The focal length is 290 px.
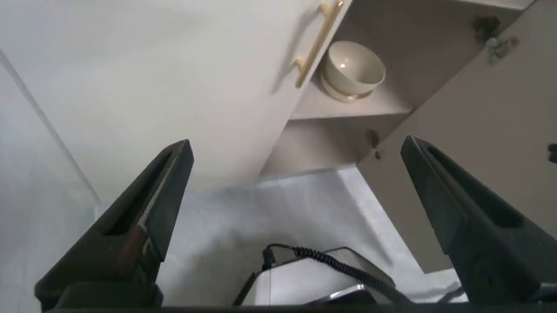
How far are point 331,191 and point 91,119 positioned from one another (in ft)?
2.634

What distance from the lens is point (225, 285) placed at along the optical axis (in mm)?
795

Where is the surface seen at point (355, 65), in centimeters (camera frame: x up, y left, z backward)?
(23.7, -19.9, -71.7)

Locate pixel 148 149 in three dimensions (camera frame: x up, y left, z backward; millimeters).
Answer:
(20, 236, -524)

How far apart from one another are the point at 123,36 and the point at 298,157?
2.183 ft

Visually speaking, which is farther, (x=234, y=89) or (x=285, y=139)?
(x=285, y=139)

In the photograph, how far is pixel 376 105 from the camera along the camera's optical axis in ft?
2.357

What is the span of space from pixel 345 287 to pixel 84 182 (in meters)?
0.590

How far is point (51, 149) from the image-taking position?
44.0 cm

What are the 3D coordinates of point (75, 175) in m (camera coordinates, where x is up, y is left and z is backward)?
(-0.029, 0.374, -0.526)

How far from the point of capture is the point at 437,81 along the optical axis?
26.80 inches

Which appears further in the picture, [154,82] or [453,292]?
[453,292]

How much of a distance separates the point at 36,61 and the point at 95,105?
0.089 metres

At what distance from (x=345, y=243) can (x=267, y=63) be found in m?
0.730

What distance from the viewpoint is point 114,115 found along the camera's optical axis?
416mm

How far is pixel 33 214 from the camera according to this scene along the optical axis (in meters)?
0.408

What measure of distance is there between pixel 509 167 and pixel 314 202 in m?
0.558

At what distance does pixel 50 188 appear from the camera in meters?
0.473

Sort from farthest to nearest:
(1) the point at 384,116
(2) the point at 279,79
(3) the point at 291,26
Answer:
(1) the point at 384,116
(2) the point at 279,79
(3) the point at 291,26

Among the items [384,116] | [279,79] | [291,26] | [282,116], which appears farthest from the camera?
[384,116]

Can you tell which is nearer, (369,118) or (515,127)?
(515,127)

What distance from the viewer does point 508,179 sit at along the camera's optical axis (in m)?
0.599

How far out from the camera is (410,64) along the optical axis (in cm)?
74.9
